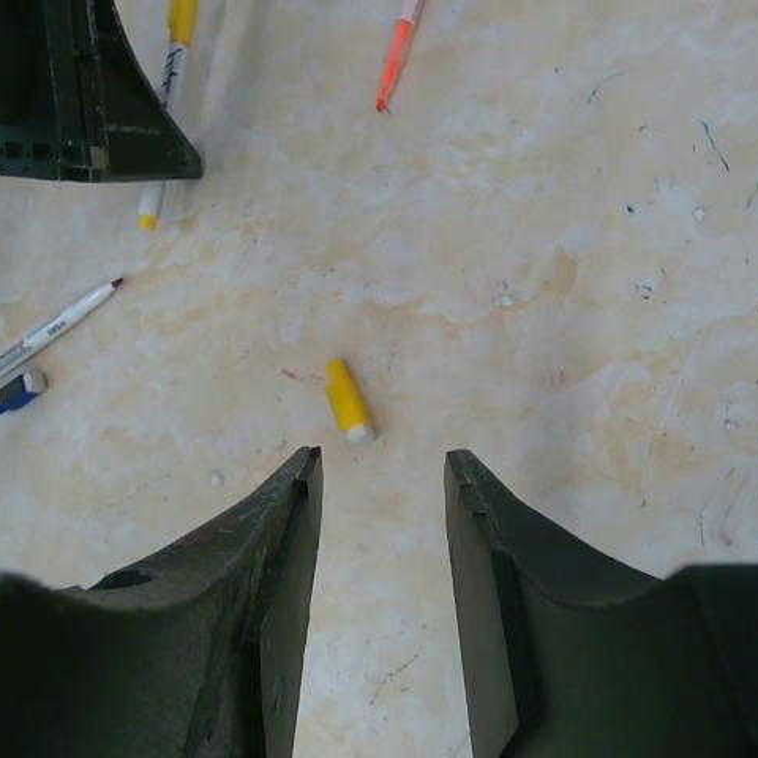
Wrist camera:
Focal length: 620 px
Operator: Teleop check — nudging the hand 10 inches forward, would it still be short of the dark blue cap at (x=15, y=397)? Return a boolean.
Robot: False
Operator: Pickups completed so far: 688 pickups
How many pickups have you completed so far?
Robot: 688 pickups
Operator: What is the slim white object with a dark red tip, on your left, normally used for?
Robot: Writing
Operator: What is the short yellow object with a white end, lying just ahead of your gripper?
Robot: A yellow marker cap
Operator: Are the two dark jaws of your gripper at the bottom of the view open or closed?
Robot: Open
